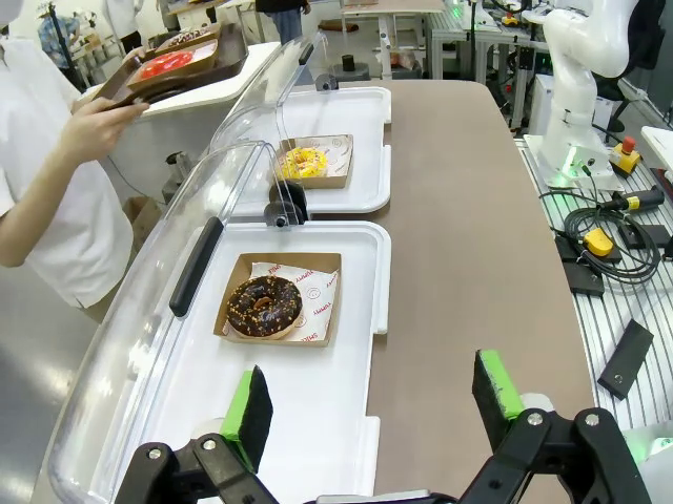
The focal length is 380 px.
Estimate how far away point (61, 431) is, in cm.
22.3
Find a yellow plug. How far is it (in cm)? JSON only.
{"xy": [596, 240], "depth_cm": 63.2}
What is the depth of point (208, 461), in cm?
8.2
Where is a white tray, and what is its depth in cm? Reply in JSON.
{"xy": [321, 450], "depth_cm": 35.3}
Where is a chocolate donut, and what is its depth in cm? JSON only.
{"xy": [265, 305], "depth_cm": 45.2}
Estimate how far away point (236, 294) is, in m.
0.462
